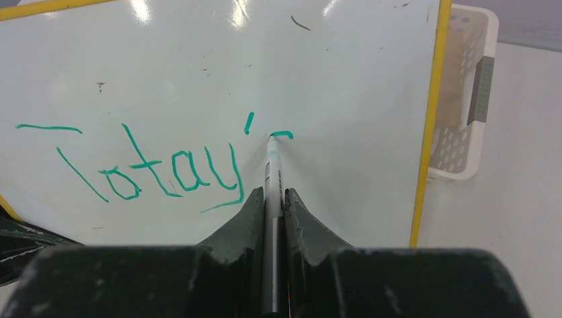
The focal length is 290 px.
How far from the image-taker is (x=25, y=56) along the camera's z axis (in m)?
0.180

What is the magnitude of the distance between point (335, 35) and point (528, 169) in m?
0.323

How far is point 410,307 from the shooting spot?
0.097 feet

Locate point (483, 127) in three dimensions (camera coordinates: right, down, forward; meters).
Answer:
(0.198, -0.031, 0.285)

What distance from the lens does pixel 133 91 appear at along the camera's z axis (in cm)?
18.9

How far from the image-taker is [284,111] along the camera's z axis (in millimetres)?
192

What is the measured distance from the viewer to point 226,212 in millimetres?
242

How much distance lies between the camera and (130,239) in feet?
0.871

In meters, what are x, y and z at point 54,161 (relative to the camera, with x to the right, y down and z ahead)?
(-0.176, 0.002, 0.222)

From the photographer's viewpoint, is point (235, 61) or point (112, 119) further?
point (112, 119)

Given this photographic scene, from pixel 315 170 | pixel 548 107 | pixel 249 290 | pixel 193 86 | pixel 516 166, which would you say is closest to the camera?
pixel 249 290

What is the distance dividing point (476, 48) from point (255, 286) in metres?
0.362

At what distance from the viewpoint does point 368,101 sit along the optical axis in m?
0.185

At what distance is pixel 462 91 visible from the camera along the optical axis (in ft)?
1.034

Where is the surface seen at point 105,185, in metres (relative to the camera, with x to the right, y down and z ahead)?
(-0.143, 0.021, 0.232)

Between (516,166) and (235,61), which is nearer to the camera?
(235,61)

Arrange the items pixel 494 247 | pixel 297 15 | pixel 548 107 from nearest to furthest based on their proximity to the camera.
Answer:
1. pixel 297 15
2. pixel 494 247
3. pixel 548 107

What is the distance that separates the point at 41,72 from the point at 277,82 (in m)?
0.153

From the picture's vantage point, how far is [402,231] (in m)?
0.245

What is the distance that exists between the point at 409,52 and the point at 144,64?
0.159 metres

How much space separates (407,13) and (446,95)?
194 millimetres

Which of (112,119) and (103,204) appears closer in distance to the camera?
(112,119)

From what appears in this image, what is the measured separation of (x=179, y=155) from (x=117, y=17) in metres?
0.095
